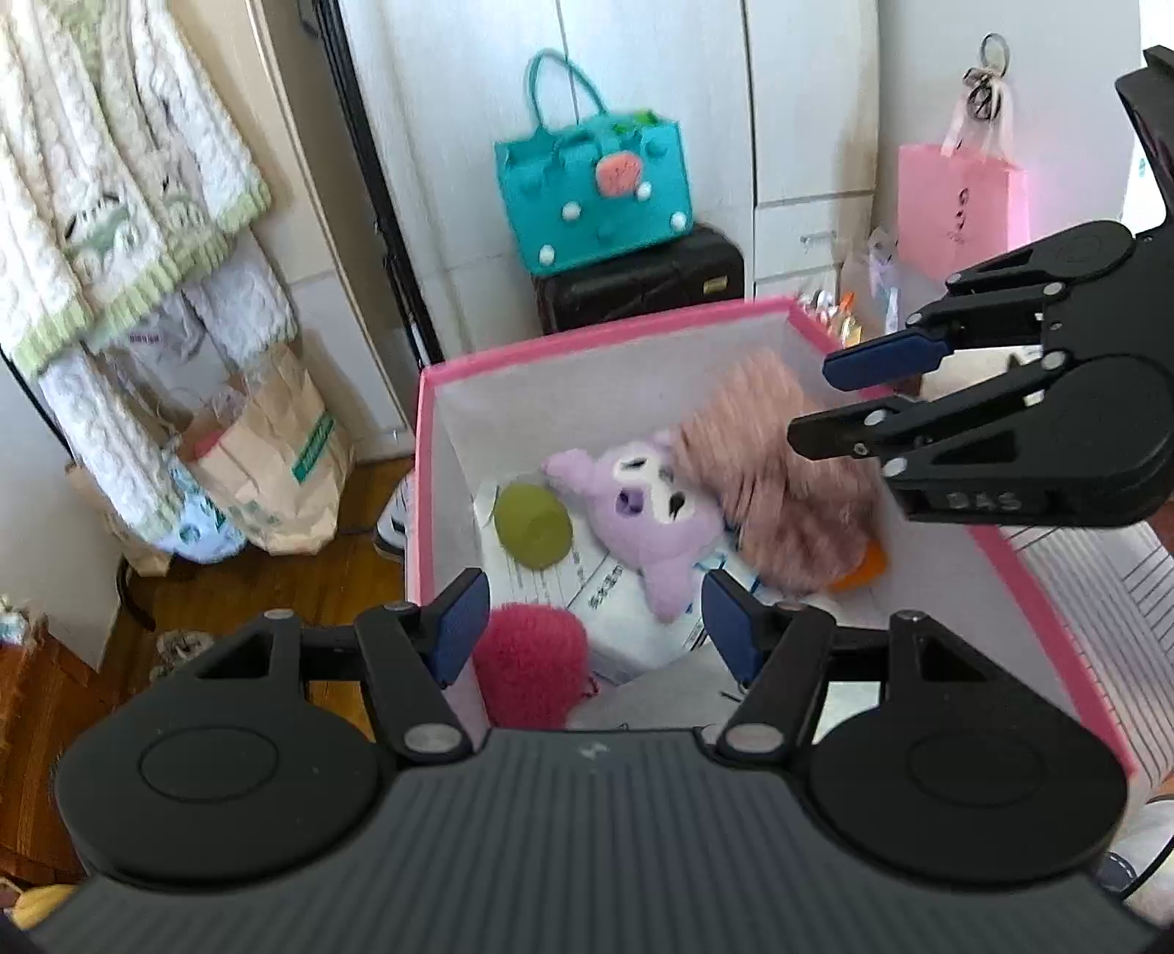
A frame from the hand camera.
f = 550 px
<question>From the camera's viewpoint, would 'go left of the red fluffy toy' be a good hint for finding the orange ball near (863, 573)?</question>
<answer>no</answer>
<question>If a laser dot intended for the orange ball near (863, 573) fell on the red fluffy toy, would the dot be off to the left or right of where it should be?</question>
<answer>left</answer>
